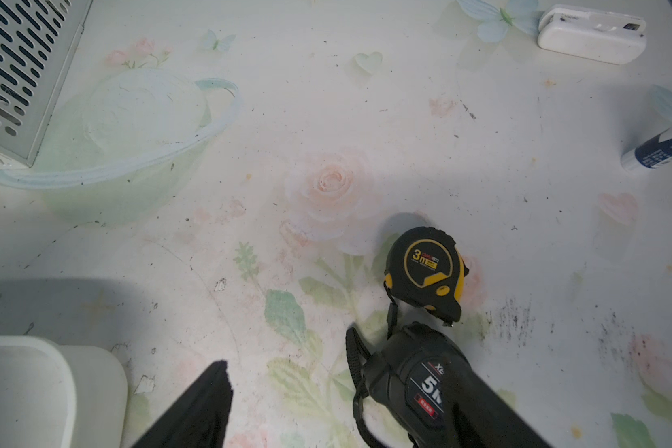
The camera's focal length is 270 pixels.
Horizontal alignment with the tape measure seen at 425,270 requires moving which way, left or right? Answer in a sentence. Answer: In the photo, the tape measure seen at 425,270 is found to the right of the gripper.
gripper-frame offset to the white case seen at 581,32? Answer in a sentence. Answer: The hand-frame displacement from the fingertips to the white case seen at 581,32 is 285 millimetres to the right, 123 millimetres up and 304 millimetres forward.
How far does the arm still need to advance before the fingertips are even with the tape measure seen at 425,270? Answer in a sentence. Answer: The along-axis distance from the fingertips to the tape measure seen at 425,270 works out to 118 millimetres.
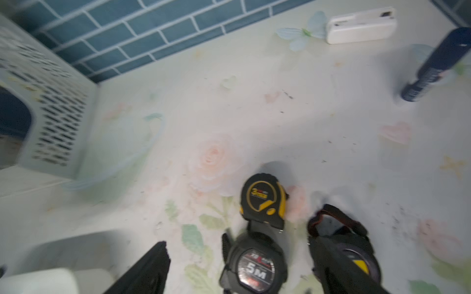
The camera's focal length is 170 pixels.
Horizontal alignment with the white case seen at 370,25 requires moving which way, left or right? Answer in a sentence. Answer: In the photo, the white case seen at 370,25 is found to the right of the gripper.
gripper-frame offset to the blue tube seen at 430,72? Answer in a sentence. Answer: The hand-frame displacement from the fingertips to the blue tube seen at 430,72 is 229 millimetres to the right, 80 millimetres up and 156 millimetres forward.
How far does the arm still need to advance before the fingertips are even with the white case seen at 370,25? Answer in a sentence. Answer: The along-axis distance from the fingertips to the white case seen at 370,25 works out to 288 millimetres.
